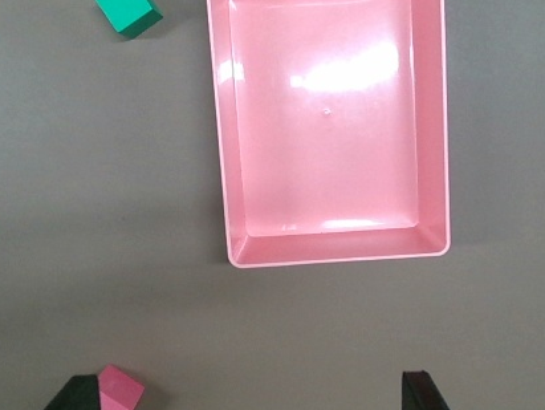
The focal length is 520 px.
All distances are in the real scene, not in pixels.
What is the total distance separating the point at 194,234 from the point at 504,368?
1.453ft

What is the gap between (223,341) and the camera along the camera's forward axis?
683 millimetres

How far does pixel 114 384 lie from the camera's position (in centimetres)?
67.2

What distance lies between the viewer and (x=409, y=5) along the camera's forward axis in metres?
0.59

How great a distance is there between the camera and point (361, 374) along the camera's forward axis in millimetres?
682

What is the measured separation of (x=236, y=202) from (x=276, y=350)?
213mm

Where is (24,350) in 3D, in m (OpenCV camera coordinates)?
(-0.333, 0.196, 0.699)

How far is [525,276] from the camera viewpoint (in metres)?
0.65

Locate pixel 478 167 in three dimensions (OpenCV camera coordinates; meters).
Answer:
(0.254, -0.046, 0.624)

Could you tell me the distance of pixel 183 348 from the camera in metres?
0.69

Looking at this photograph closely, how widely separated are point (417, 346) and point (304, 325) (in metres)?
0.15

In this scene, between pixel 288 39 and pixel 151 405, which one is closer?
pixel 288 39

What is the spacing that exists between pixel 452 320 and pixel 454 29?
1.193 feet

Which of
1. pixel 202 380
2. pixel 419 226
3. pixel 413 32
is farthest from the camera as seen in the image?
pixel 202 380

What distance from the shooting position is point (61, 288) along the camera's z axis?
2.231 ft

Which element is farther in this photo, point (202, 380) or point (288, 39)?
point (202, 380)

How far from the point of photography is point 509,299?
65.2cm

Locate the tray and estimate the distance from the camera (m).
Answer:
(326, 250), 0.597 m
